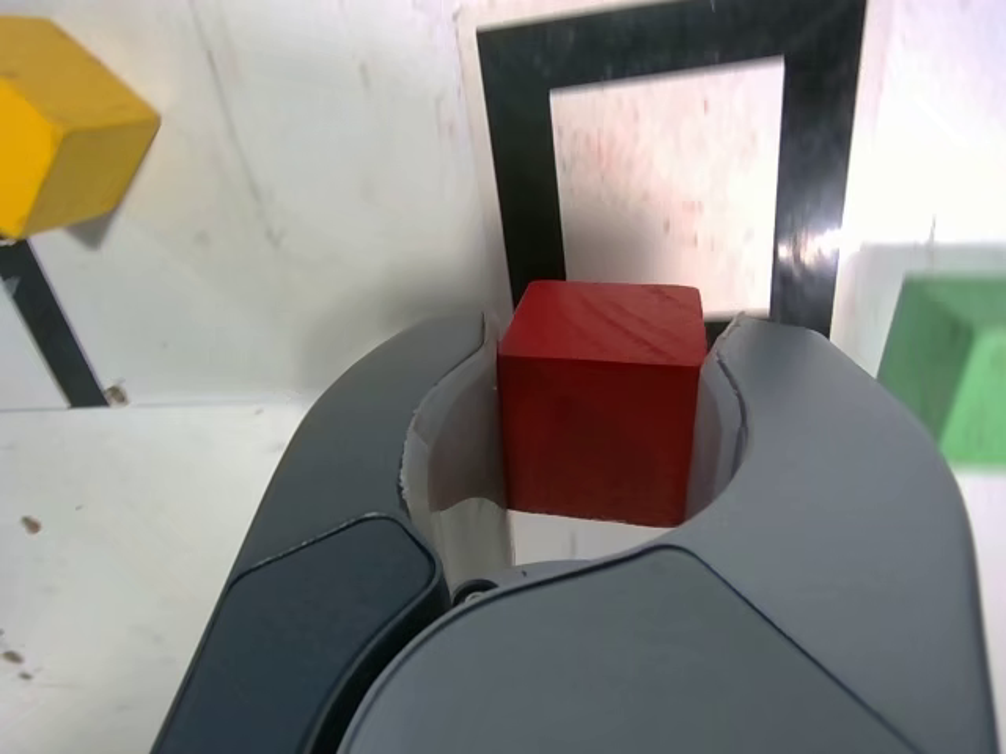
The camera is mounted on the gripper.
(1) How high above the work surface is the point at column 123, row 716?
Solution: 0.0in
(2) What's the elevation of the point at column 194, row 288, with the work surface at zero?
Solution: 0.0in
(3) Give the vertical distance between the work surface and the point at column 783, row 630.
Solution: 5.7in
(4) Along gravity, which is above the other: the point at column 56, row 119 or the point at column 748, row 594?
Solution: the point at column 748, row 594
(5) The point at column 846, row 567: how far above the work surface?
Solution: 5.4in
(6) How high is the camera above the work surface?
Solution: 7.3in
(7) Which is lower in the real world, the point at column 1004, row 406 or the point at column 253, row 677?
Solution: the point at column 1004, row 406
